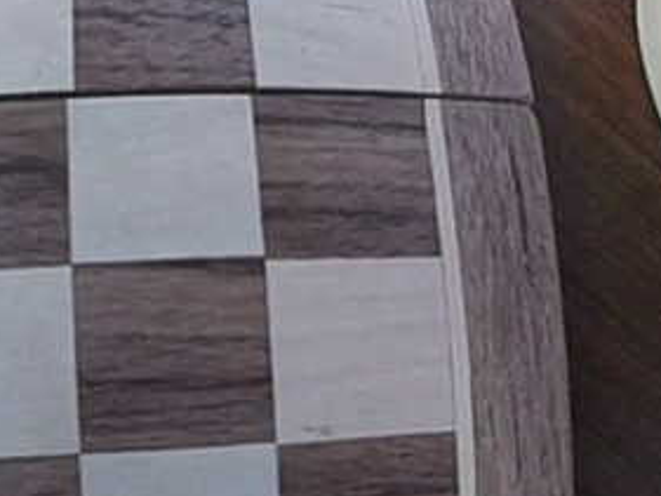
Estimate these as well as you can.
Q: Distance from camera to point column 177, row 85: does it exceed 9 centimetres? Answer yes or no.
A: Yes.
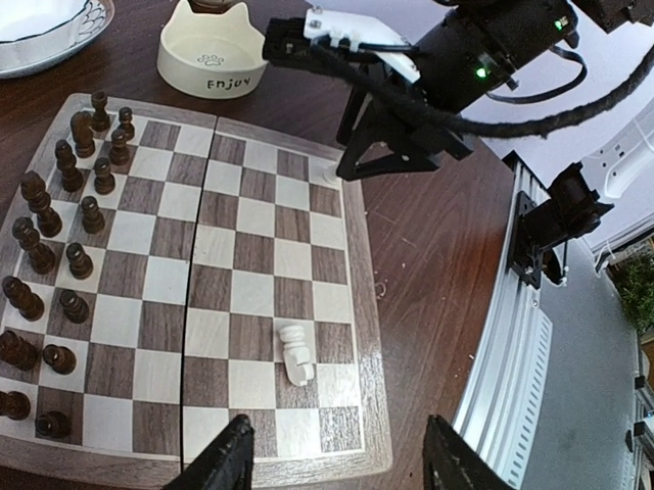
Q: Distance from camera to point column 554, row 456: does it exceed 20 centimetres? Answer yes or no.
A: Yes.
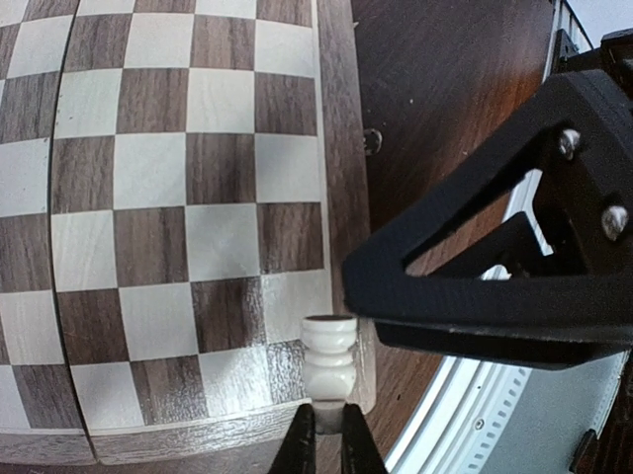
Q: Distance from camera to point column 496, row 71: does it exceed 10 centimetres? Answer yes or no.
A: Yes.
